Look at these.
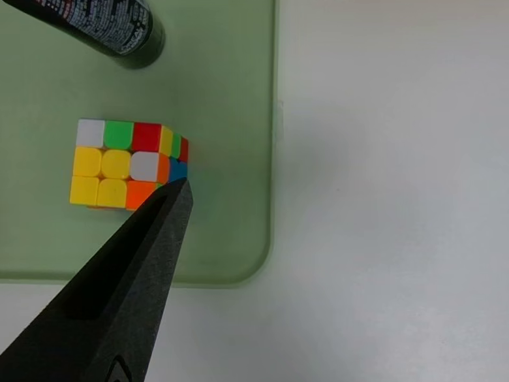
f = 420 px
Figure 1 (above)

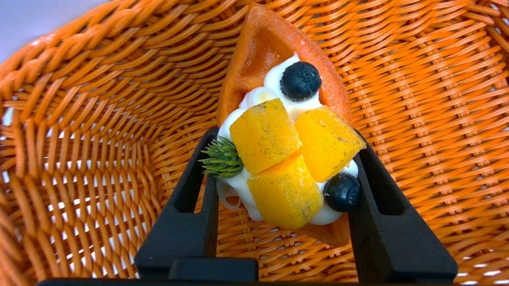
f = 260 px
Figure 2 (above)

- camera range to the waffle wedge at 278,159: 0.08 m
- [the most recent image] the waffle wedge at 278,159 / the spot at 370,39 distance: 0.11 m
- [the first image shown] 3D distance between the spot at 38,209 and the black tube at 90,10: 0.16 m
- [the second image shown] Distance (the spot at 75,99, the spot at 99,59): 0.03 m
